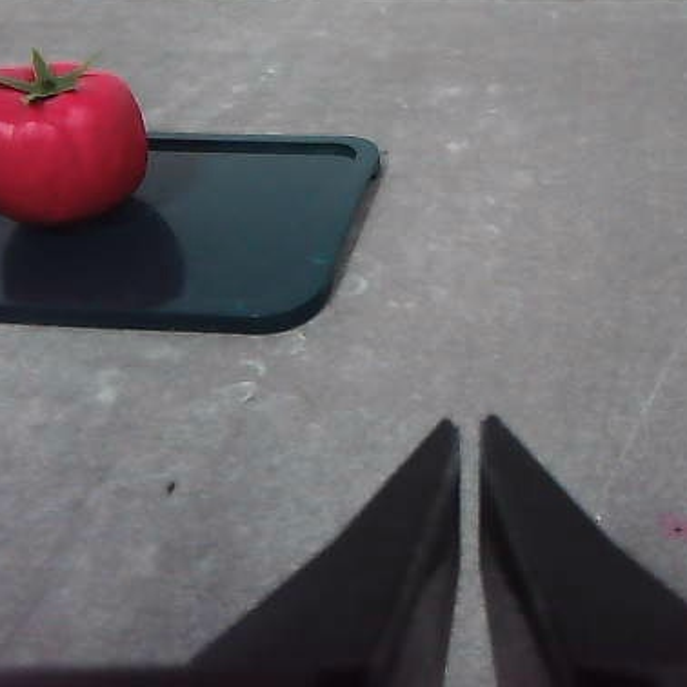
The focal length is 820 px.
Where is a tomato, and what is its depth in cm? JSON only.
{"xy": [48, 142], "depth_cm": 35.3}
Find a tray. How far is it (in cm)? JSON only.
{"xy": [235, 242], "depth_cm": 37.3}
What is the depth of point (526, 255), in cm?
36.6
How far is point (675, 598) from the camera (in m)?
0.076
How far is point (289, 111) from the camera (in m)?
0.500
